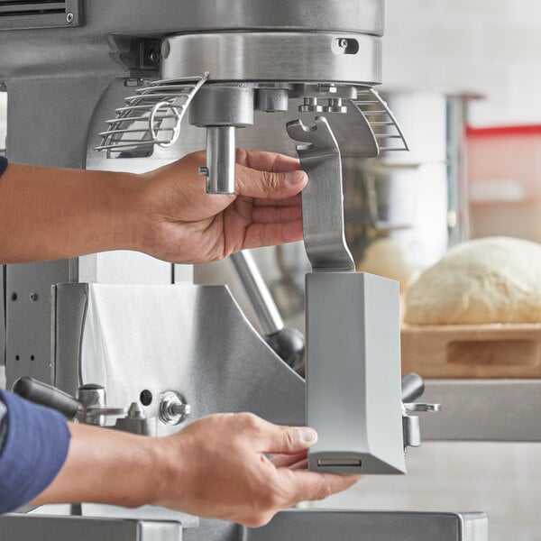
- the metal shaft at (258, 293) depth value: 7.1 feet
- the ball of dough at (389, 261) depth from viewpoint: 10.4 feet
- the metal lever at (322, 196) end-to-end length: 0.5 feet
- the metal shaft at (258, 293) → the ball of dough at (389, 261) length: 3.3 feet
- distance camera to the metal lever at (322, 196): 5.8 feet
